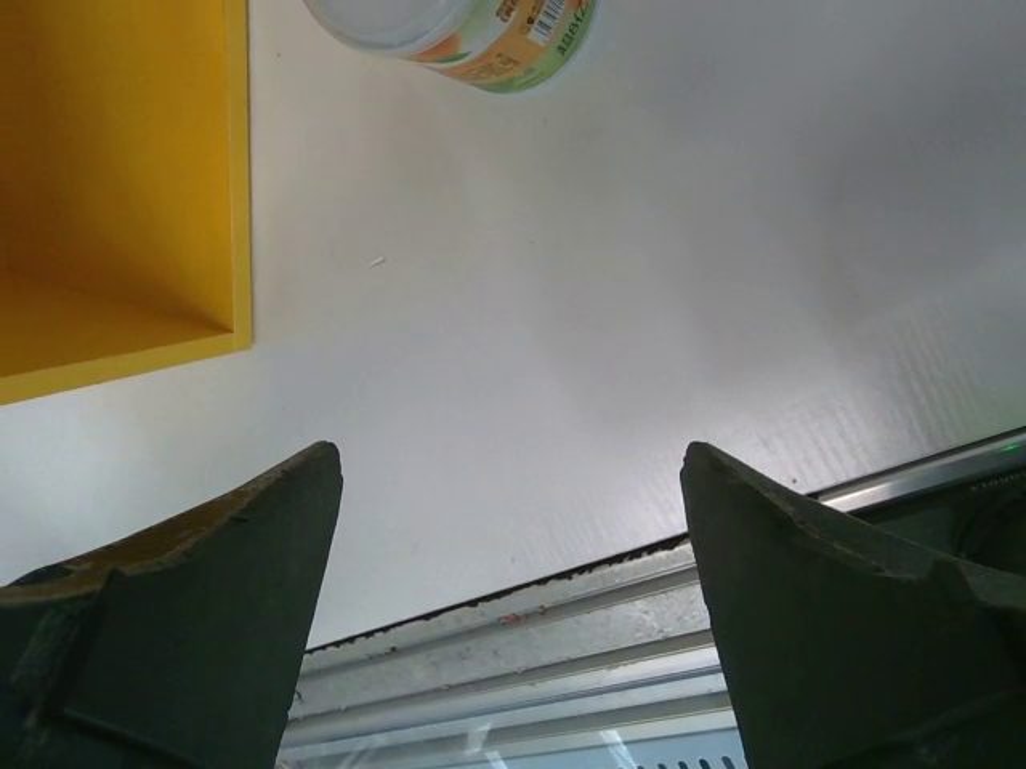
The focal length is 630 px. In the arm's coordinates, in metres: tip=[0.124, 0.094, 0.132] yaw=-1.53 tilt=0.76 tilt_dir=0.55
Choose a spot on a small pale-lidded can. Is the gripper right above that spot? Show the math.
Small pale-lidded can: pixel (504, 47)
Where the gripper would land: (639, 357)
Error right in the image ≈ -0.039 m
Error up in the image ≈ 0.112 m
Image right, in the arm's axes = (cos(yaw), sin(yaw)) = (cos(-1.53), sin(-1.53)) = (0.041, -0.999)
Image up, in the arm's axes = (-sin(yaw), cos(yaw)) = (0.999, 0.041)
Move = error right * image right + error up * image up = -0.039 * (0.041, -0.999) + 0.112 * (0.999, 0.041) = (0.110, 0.044) m
New position = tip + move = (0.124, 0.094) + (0.110, 0.044) = (0.234, 0.138) m
Length of the move = sqrt(0.110^2 + 0.044^2) = 0.118 m
Lined up (within 0.02 m)? 0.118 >= 0.02, so no
